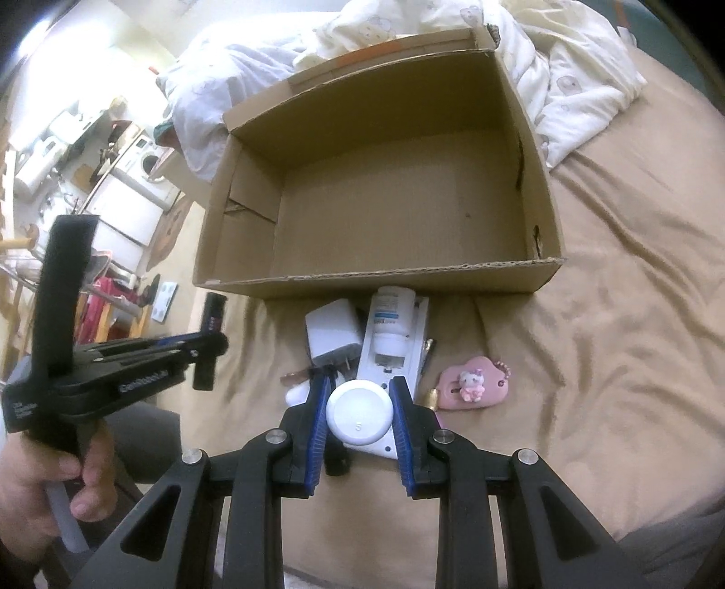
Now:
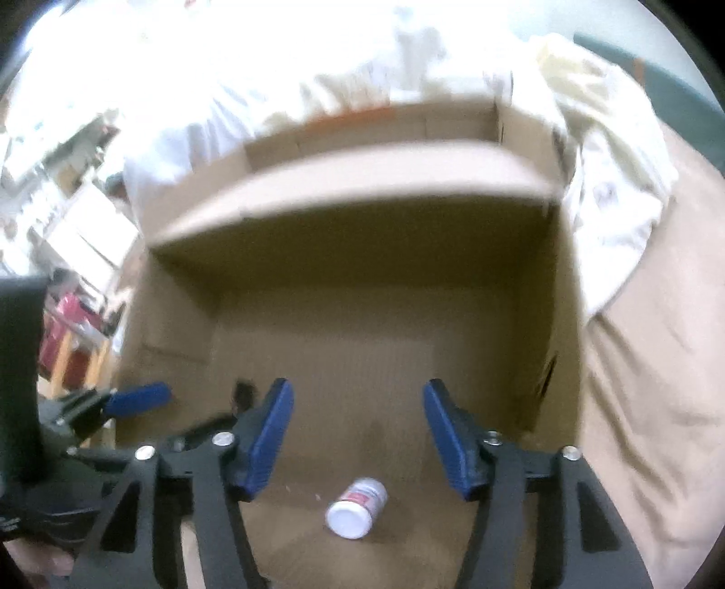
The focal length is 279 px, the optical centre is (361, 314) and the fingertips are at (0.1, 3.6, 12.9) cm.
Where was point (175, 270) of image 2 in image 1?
[249, 150]
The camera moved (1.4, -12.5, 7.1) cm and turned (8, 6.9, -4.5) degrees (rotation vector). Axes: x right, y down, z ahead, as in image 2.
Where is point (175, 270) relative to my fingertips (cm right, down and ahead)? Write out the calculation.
In image 1: (249, 150)
Lens distortion: too large to triangulate
Estimated depth ≈ 19.9 cm
Right of the camera ≈ -16.0 cm
Down from the camera ≈ -3.8 cm
Offset = (right, down, depth) - fingertips = (-16.0, -3.8, 19.9) - (0.1, 3.6, 12.9) = (-16.1, -7.4, 7.0) cm
If I closed now, would that point be between the fingertips? no
